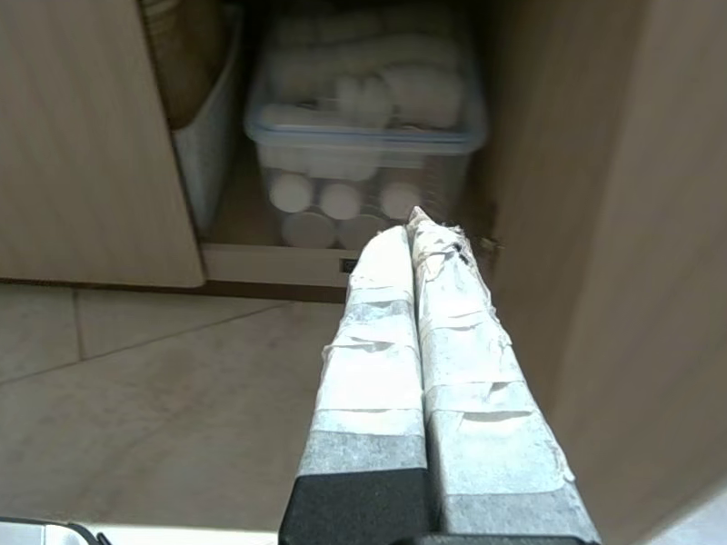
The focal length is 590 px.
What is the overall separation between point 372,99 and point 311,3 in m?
0.27

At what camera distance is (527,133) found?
61.9cm

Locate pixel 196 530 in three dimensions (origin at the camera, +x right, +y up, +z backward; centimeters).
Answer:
(-19.6, -30.3, -68.2)

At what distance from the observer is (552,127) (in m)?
0.55

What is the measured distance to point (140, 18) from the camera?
53.0 cm

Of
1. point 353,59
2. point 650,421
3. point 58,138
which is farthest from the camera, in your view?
point 353,59

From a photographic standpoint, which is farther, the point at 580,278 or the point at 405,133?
the point at 405,133

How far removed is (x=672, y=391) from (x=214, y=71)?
2.287 feet

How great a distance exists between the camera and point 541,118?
1.888ft

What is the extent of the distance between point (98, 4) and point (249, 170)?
420mm

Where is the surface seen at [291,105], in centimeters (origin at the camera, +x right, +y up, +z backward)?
(-9.0, 20.6, -72.4)

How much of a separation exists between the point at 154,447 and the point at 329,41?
1.997 feet

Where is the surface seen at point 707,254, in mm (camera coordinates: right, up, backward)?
(196, 10, -330)

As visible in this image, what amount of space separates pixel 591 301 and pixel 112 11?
1.593ft

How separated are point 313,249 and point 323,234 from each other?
32 mm

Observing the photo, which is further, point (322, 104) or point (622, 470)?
point (322, 104)

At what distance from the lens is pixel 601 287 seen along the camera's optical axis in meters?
0.46

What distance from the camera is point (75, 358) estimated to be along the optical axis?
823 millimetres

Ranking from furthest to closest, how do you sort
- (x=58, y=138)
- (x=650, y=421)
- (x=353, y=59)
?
(x=353, y=59), (x=58, y=138), (x=650, y=421)

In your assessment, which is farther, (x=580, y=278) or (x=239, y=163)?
(x=239, y=163)

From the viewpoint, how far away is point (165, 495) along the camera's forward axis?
70.8 cm

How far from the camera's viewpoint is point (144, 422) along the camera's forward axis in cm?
76.8

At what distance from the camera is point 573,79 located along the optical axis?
0.49 m
